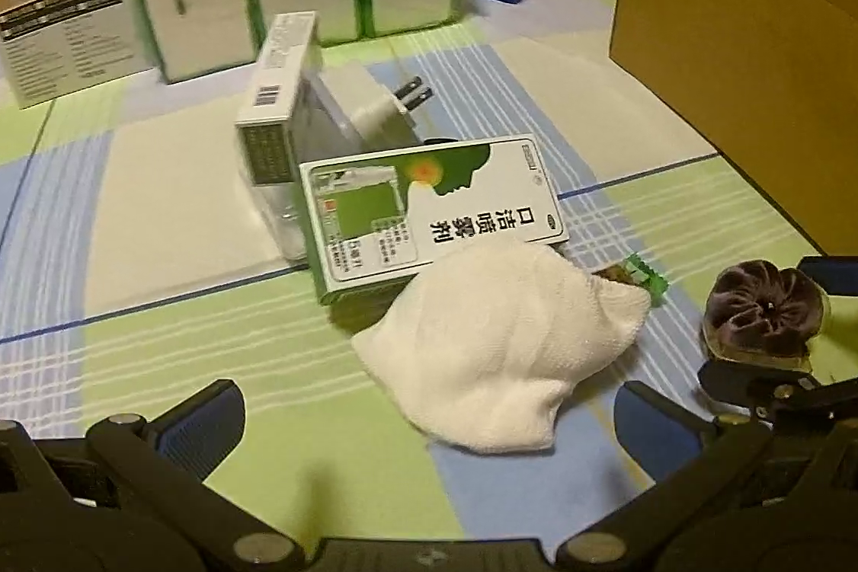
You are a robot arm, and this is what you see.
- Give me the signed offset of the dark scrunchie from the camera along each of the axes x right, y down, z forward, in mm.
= (143, 26, 212)
